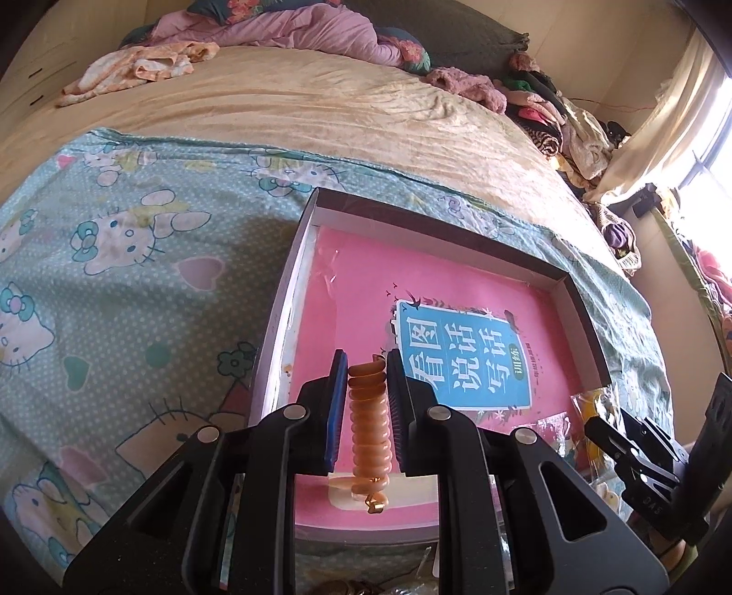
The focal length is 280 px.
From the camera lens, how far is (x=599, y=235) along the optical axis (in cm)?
57.7

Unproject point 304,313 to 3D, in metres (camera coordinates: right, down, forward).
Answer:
(-0.040, 0.014, 0.184)

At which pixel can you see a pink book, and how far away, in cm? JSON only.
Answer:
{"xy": [458, 329], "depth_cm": 21.2}

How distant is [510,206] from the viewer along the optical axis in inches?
16.18

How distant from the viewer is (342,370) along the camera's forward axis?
102 mm

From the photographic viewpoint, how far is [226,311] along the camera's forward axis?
0.16 m

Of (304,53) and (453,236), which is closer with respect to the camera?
(453,236)

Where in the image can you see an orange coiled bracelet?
(368,425)

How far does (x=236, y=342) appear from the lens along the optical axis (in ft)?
0.51

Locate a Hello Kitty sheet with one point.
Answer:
(115, 283)

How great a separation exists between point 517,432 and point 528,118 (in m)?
1.70

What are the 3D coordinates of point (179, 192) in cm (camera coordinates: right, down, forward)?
(-17.0, -9.1, 20.6)

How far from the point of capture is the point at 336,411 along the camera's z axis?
80mm

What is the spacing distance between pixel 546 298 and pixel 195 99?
2.047 feet

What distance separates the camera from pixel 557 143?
3.743 feet

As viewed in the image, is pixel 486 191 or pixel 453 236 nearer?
pixel 453 236

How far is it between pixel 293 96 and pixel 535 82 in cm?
158.2

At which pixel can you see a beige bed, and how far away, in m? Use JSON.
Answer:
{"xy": [298, 110], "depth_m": 0.384}

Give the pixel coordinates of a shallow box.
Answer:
[284,316]

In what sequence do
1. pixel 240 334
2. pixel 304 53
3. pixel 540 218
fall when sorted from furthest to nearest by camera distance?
pixel 304 53, pixel 540 218, pixel 240 334

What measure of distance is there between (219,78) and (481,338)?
695mm

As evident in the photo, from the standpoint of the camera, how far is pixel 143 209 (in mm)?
182
